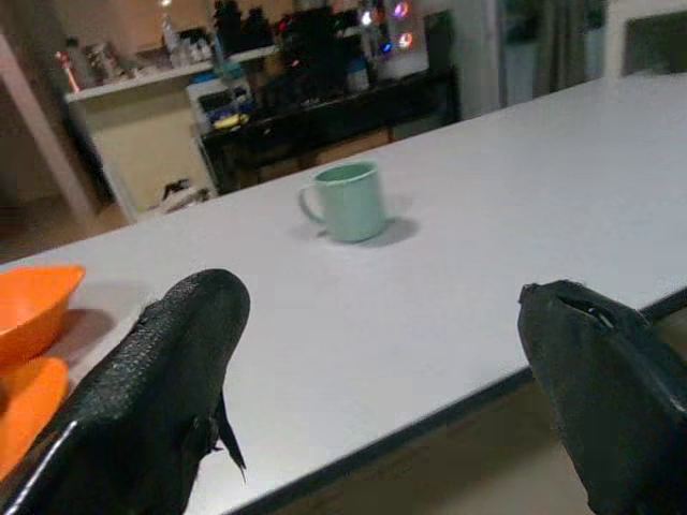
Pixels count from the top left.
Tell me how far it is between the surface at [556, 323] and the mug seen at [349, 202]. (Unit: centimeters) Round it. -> About 42 centimeters, straight-line.
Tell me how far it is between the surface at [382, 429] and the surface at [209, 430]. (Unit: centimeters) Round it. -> About 20 centimeters, straight-line.
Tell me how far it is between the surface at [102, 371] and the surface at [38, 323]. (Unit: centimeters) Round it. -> About 43 centimeters, straight-line.
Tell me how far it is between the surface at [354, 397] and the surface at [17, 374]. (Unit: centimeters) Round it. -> About 30 centimeters, straight-line.
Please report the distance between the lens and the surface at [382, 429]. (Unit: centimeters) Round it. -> Looks like 26 centimeters.
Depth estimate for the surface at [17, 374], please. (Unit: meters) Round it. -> Looks like 0.38 meters.
